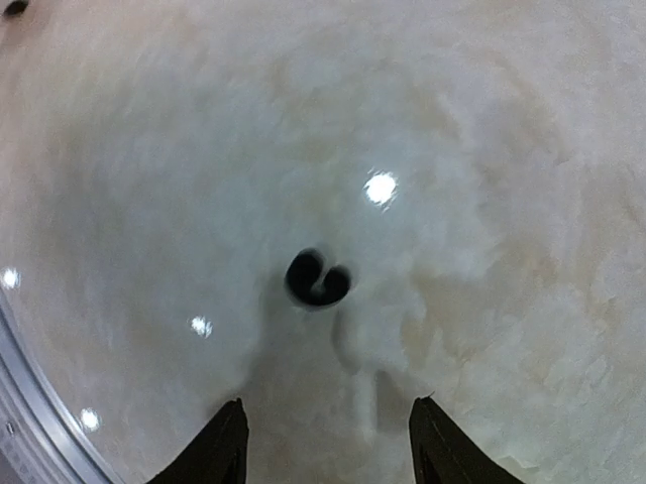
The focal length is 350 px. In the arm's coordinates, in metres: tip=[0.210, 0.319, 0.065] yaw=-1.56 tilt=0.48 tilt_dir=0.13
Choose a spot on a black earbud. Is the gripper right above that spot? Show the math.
Black earbud: at (306, 269)
Where the gripper would land: (335, 362)
Error right in the picture ≈ -0.013 m
Error up in the picture ≈ 0.042 m
Picture right, in the arm's axes = (cos(yaw), sin(yaw)) = (cos(-1.56), sin(-1.56)) = (0.011, -1.000)
Picture up, in the arm's axes = (-sin(yaw), cos(yaw)) = (1.000, 0.011)
Move = error right * picture right + error up * picture up = -0.013 * (0.011, -1.000) + 0.042 * (1.000, 0.011) = (0.042, 0.013) m
Goal = tip + move = (0.210, 0.319) + (0.042, 0.013) = (0.252, 0.332) m
Length of the move = sqrt(0.042^2 + 0.013^2) = 0.044 m
Lined up (within 0.02 m)? 0.044 >= 0.02, so no
